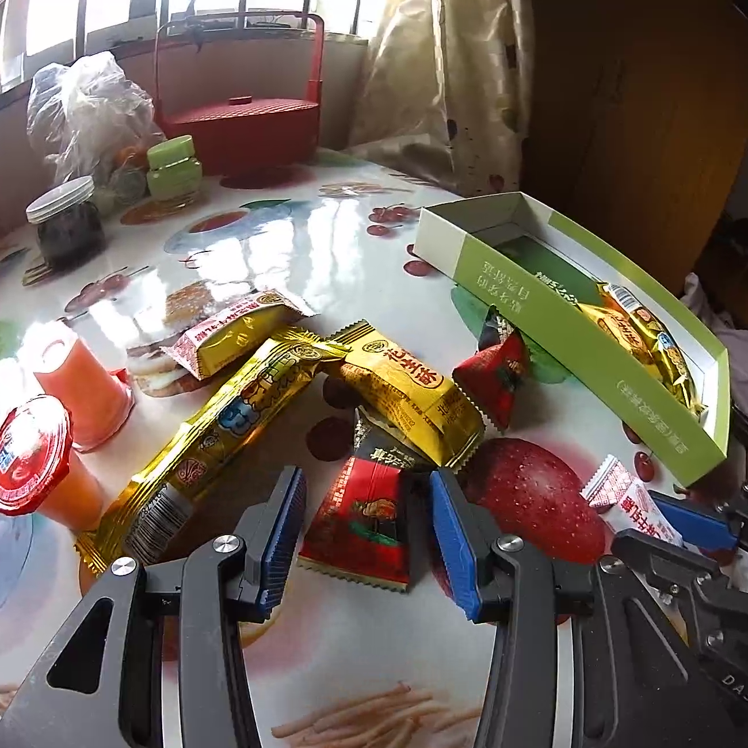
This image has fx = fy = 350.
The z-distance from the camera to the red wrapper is 0.11 meters.
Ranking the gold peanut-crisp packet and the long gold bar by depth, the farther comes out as the gold peanut-crisp packet.
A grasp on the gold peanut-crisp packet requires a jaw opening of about 0.03 meters.
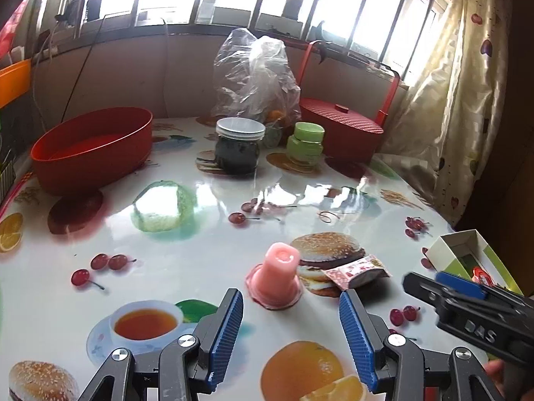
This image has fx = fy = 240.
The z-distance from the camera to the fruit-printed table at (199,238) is 0.22 meters.
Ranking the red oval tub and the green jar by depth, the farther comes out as the green jar.
